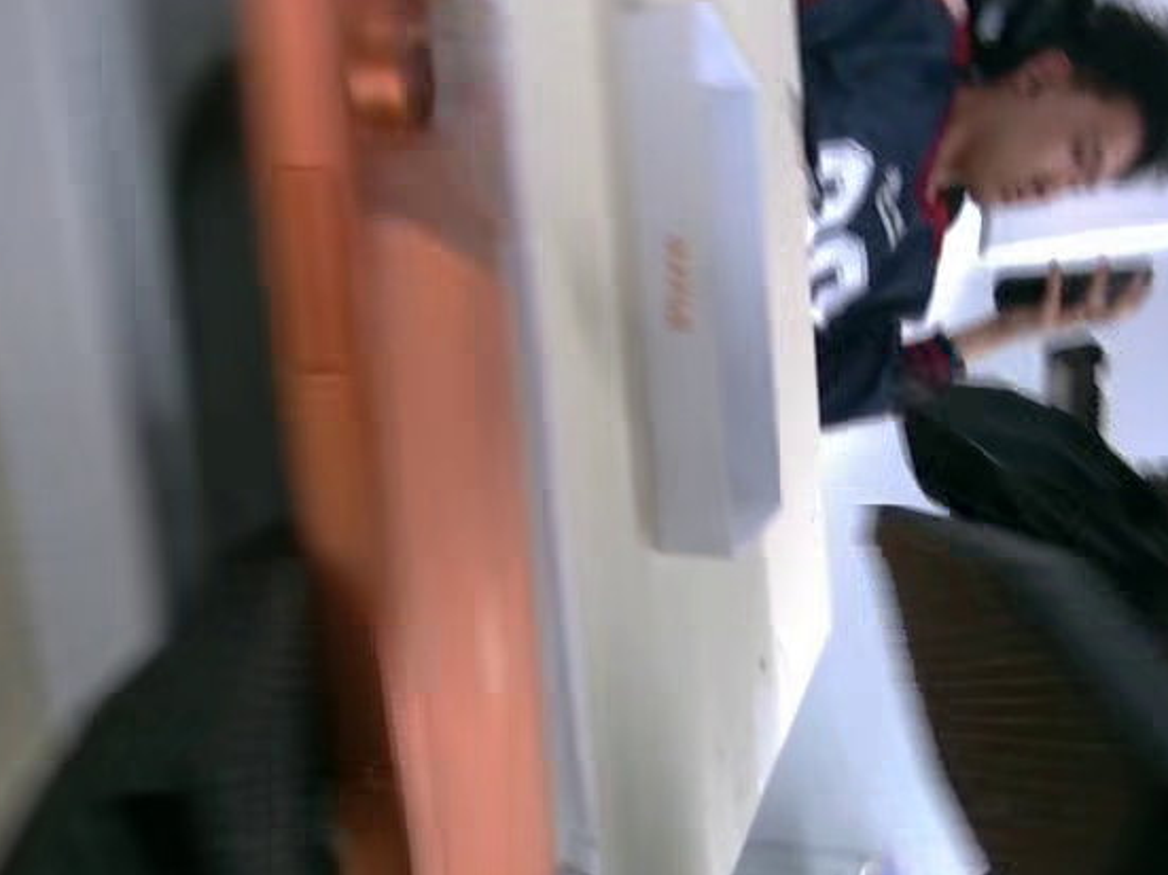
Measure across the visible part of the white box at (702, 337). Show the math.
Real size ≈ 18.9 cm
Edges: (684, 2), (714, 554)
Size in the image = √((714 - 684)² + (554 - 2)²) = 553 px
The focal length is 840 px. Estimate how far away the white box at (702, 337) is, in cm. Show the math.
Distance = focal length × real size / size in the image = 840 × 18.9 / 553 = 28.7 cm
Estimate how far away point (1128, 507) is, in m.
0.180
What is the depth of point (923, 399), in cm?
16.7
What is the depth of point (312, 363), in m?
0.077
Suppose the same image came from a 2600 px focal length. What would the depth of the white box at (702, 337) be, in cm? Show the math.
Distance = focal length × real size / size in the image = 2600 × 18.9 / 553 = 88.9 cm
